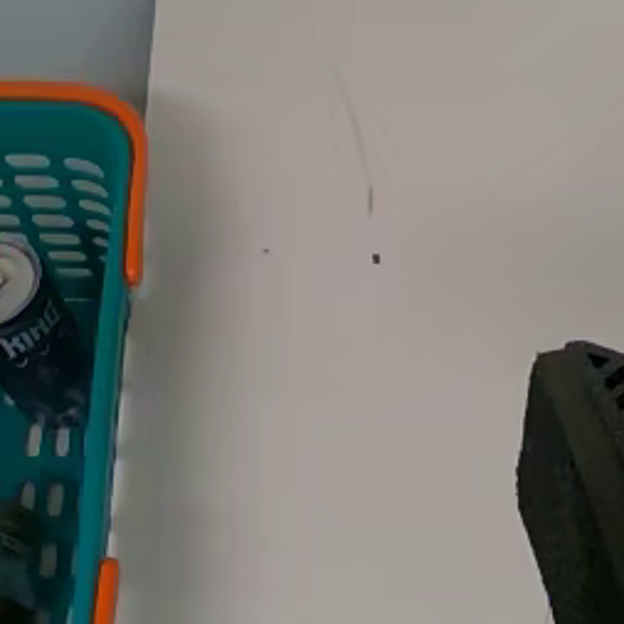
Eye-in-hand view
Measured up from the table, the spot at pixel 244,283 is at 0 mm.
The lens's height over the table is 444 mm.
